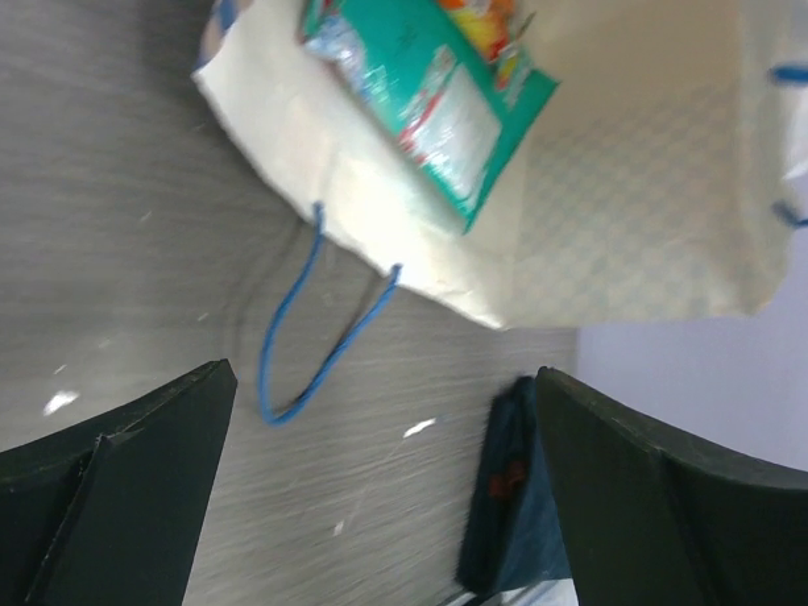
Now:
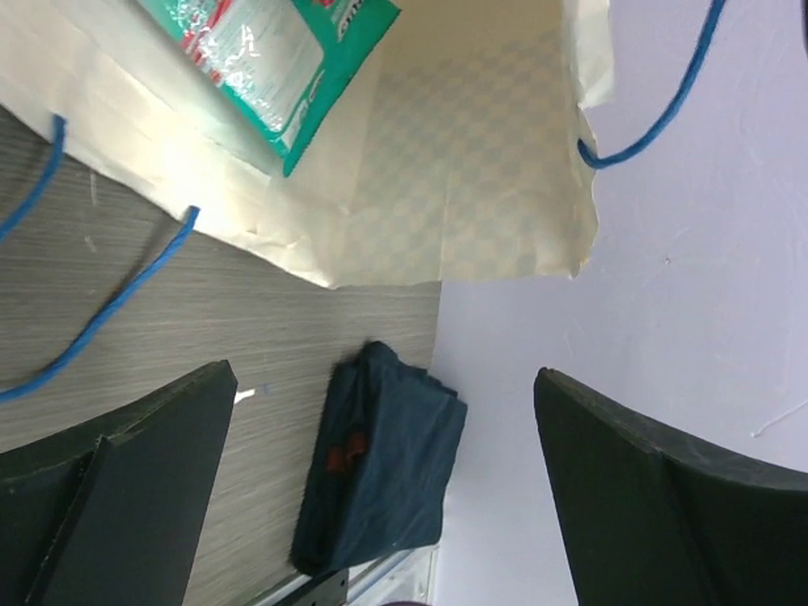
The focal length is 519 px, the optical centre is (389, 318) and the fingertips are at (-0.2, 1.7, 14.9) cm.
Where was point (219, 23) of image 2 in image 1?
[427, 119]
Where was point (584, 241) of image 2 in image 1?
[762, 285]
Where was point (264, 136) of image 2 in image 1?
[452, 203]
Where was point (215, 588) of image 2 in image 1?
[401, 596]
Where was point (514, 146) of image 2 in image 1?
[676, 198]
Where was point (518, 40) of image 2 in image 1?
[671, 98]
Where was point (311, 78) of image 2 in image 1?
[490, 151]
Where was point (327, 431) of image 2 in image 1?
[489, 459]
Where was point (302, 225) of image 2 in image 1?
[476, 275]
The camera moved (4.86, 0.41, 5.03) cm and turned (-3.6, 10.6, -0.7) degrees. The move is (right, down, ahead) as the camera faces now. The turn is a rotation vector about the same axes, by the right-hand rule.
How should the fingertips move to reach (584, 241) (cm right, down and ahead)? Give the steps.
Match in image 1: (762, 285)
Lens distortion: small
With the camera's turn undone = (762, 285) rotated by (3.6, -10.6, 0.7) degrees = (634, 261)
Shift in x = 634 - 584 = 50 px
Pixels from centre = 634 - 389 = 245 px
Depth = (focal length · move right - pixels from centre · move ahead) / shift = (519 · 4.86 - 245 · 5.03) / 50 = (2522.34 - 1232.35) / 50 = 1289.99 / 50 = 25.8 cm
Right of the camera = (x - centre x) · depth / focal length = (584 - 389) · 25.8 / 519 = 9.7 cm
Down from the camera = (y - centre y) · depth / focal length = (241 - 318) · 25.8 / 519 = -3.8 cm
Offset = (right, down, depth) - fingertips = (9.7, -3.8, 25.8) - (-0.2, 1.7, 14.9) = (9.9, -5.5, 10.9) cm
If I closed now, would that point be between the fingertips? no
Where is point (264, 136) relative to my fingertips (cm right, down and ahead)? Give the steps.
Match in image 1: (452, 203)
Lens distortion: small
With the camera's turn undone = (452, 203) rotated by (3.6, -10.6, 0.7) degrees = (357, 169)
Shift in x = 357 - 264 = 93 px
Pixels from centre = 357 - 389 = -32 px
Depth = (focal length · move right - pixels from centre · move ahead) / shift = (519 · 4.86 - (-32) · 5.03) / 93 = (2522.34 - (-160.96)) / 93 = 2683.3 / 93 = 28.9 cm
Right of the camera = (x - centre x) · depth / focal length = (264 - 389) · 28.9 / 519 = -7.0 cm
Down from the camera = (y - centre y) · depth / focal length = (136 - 318) · 28.9 / 519 = -10.1 cm
Offset = (right, down, depth) - fingertips = (-7.0, -10.1, 28.9) - (-0.2, 1.7, 14.9) = (-6.8, -11.8, 14.0) cm
If I closed now, would that point be between the fingertips? no
